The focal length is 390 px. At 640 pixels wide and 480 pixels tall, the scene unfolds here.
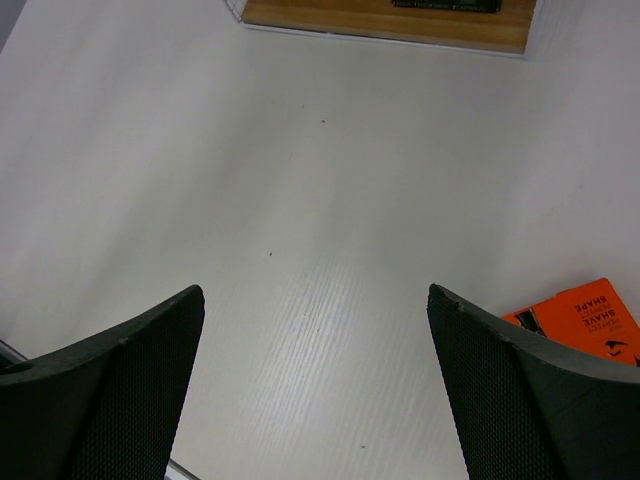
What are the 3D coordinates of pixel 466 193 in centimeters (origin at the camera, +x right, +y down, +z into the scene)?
(12.2, -3.9, 32.0)

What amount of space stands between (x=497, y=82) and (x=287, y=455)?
361 millimetres

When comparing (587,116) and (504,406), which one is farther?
(587,116)

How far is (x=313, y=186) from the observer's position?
1.199ft

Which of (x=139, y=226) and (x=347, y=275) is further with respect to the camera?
(x=139, y=226)

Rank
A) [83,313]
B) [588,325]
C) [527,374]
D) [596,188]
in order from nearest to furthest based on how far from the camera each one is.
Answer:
[527,374], [588,325], [596,188], [83,313]

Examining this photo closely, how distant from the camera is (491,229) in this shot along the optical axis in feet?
1.011

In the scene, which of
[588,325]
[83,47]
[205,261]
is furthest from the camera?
[83,47]

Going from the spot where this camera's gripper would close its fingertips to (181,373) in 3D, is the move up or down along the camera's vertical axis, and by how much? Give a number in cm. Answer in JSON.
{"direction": "down", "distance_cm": 2.2}

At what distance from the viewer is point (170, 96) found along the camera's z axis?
0.448m

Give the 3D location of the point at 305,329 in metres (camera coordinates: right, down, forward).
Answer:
(-0.011, 0.077, 0.338)

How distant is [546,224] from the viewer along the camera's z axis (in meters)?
0.297

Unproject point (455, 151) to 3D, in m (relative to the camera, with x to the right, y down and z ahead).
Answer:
(0.117, -0.076, 0.331)

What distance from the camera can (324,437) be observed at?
1.031 feet

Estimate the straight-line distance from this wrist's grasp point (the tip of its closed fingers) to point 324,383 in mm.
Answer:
200

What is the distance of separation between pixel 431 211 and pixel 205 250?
0.716 feet

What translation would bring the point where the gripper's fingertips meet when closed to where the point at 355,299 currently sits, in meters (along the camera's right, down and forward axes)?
(0.033, 0.029, 0.181)

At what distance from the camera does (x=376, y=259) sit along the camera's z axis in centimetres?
33.2

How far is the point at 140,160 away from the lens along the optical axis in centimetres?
44.0

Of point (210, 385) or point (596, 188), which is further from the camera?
point (210, 385)

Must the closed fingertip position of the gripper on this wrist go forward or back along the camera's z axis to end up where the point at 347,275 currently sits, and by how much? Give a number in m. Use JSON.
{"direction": "forward", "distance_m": 0.188}

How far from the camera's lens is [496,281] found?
299 millimetres

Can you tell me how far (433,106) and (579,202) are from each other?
0.142 m

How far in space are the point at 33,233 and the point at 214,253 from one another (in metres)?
0.259

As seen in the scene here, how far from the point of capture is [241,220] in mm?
382

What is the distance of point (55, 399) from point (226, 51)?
0.445m

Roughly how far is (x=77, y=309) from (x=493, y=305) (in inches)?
16.41
